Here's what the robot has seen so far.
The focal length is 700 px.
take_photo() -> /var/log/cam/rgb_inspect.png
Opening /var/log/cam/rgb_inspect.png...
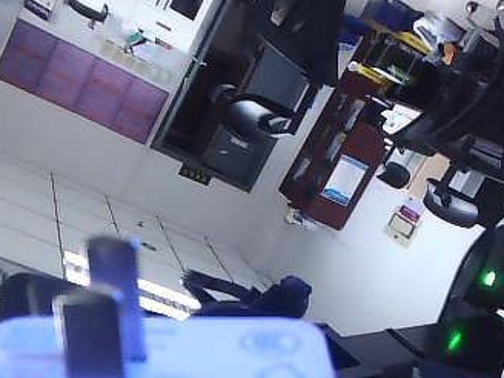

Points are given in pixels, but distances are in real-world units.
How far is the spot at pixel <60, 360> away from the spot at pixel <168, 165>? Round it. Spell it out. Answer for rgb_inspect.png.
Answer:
two hundred fifty-four inches
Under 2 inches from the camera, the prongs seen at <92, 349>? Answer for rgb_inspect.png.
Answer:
no
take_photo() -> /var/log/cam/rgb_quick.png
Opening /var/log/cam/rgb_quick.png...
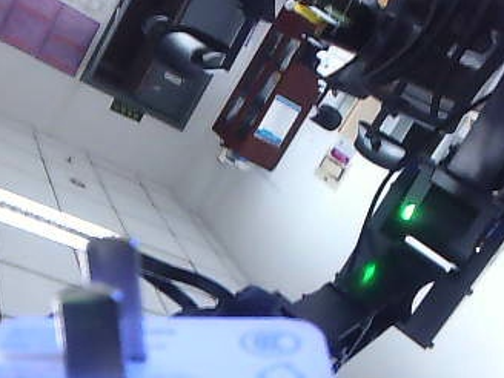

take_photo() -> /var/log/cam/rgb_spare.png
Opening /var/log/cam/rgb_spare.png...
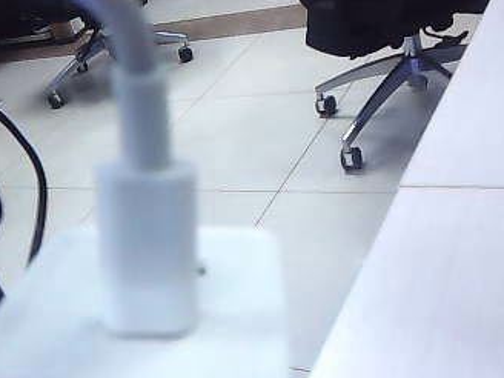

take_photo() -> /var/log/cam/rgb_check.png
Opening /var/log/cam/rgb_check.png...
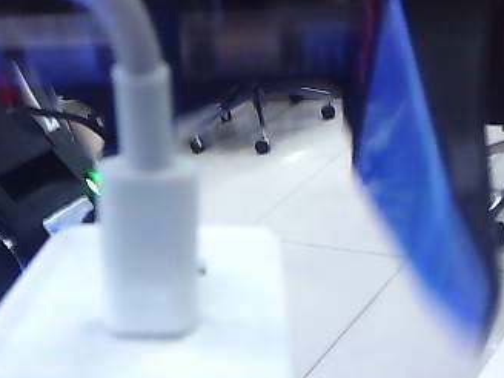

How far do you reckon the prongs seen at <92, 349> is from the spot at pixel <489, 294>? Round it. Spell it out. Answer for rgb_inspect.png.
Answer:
nineteen inches
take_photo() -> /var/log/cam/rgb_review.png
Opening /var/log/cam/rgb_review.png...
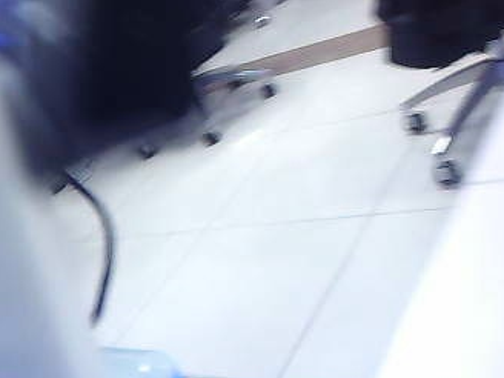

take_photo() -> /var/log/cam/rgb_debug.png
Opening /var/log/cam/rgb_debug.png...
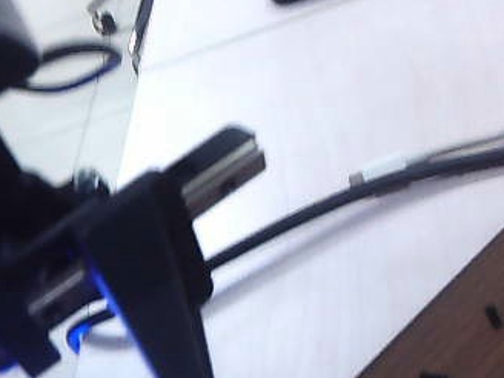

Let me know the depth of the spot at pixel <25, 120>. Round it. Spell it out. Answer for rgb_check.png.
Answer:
sixteen inches
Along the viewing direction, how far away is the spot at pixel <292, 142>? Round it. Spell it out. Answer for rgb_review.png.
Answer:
one hundred three inches
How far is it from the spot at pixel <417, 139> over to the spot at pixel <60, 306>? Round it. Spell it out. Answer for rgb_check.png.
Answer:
three inches
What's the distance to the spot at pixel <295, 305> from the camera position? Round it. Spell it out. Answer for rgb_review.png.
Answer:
sixty-nine inches
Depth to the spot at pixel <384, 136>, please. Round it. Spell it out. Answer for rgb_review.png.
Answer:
ninety-one inches
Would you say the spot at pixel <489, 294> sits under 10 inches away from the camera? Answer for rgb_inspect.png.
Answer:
no
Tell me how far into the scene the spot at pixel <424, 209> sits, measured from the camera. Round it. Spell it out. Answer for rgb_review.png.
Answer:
seventy-three inches
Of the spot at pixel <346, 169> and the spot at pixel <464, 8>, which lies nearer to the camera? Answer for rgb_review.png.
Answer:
the spot at pixel <464, 8>
